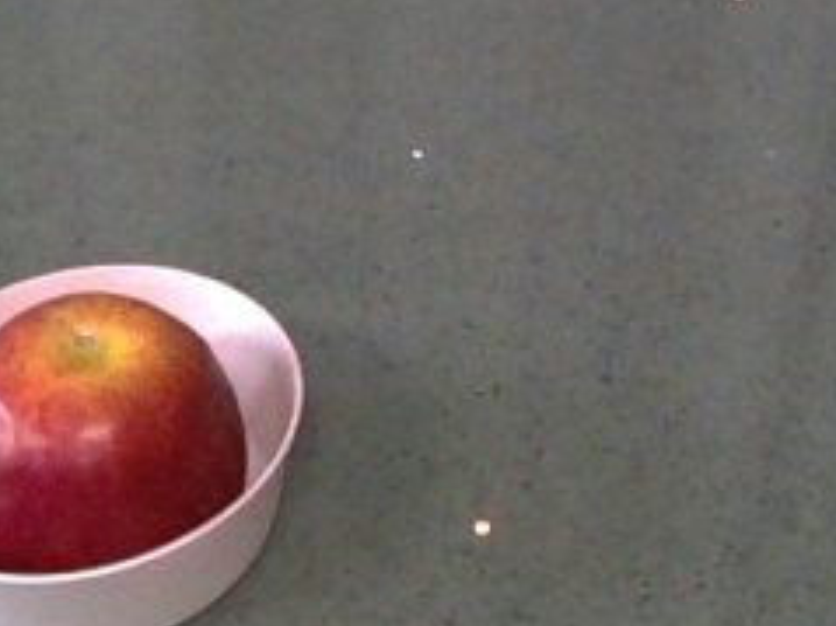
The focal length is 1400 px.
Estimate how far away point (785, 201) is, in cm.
54.9
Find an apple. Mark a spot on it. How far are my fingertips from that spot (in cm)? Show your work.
Where the fingertips would meet: pixel (544, 483), depth ≈ 10.0 cm
Apple: pixel (96, 424), depth ≈ 35.1 cm
Forward = object depth − fingertip depth = 35.1 − 10.0 = 25.1 cm
Right of the fingertips ≈ -9.3 cm
Down from the fingertips ≈ 4.2 cm
Total distance = √(forward² + right² + down²) = √(25.1² + (-9.3)² + 4.2²) = 27.1 cm
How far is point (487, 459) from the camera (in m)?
0.430
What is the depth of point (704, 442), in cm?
43.6
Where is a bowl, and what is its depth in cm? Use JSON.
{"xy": [110, 606], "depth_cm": 35.8}
